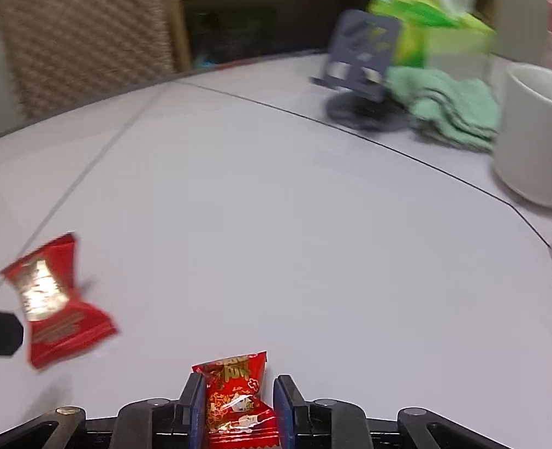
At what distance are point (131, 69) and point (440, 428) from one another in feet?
3.477

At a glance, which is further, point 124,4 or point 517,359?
point 124,4

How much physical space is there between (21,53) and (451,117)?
0.995 meters

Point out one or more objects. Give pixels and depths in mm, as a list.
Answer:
- table (296, 237): 249 mm
- small red candy (236, 403): 129 mm

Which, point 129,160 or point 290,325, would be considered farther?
point 129,160

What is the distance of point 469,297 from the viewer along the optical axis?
20.8 cm

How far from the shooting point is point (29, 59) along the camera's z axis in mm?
841

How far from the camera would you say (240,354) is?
7.47 inches

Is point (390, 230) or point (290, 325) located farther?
point (390, 230)

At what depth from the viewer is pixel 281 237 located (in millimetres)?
249

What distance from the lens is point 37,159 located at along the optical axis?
1.185 ft

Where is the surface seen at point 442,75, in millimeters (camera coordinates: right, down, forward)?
(156, -143, 343)

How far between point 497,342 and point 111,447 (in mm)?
191

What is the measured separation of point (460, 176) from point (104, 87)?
0.938m

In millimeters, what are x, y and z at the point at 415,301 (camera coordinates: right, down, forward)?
(75, 39, 207)

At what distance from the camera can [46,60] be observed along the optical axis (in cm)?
86.3

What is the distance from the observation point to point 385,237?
245 mm

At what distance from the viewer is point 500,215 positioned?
257 millimetres
